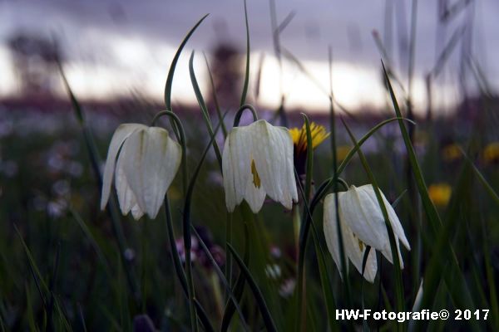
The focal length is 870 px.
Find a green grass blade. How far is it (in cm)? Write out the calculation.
Location: (98, 175)
Opposite edges: (58, 62), (138, 301)
Apparent size = √((138 - 58)² + (301 - 62)²) = 252 px
Physical size ≈ 11.8 cm
Depth = focal length · physical size / apparent size = 870 · 11.8 / 252 = 40.7 cm
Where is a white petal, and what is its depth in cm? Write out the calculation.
Location: (150, 166)
Opposite edges: (149, 216), (152, 127)
Apparent size = √((152 - 149)² + (216 - 127)²) = 89 px
Physical size ≈ 3.5 cm
Depth = focal length · physical size / apparent size = 870 · 3.5 / 89 = 34.2 cm
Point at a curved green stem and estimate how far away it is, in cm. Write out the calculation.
Location: (185, 233)
Opposite edges: (172, 112), (195, 329)
Apparent size = √((195 - 172)² + (329 - 112)²) = 218 px
Physical size ≈ 8.3 cm
Depth = focal length · physical size / apparent size = 870 · 8.3 / 218 = 33.1 cm
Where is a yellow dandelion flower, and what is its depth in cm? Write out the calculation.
Location: (303, 136)
Opposite edges: (293, 139), (328, 133)
Apparent size = √((328 - 293)² + (139 - 133)²) = 36 px
Physical size ≈ 1.8 cm
Depth = focal length · physical size / apparent size = 870 · 1.8 / 36 = 43.5 cm
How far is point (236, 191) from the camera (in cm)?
33.5
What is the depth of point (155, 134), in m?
0.339
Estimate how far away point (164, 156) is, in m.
0.338
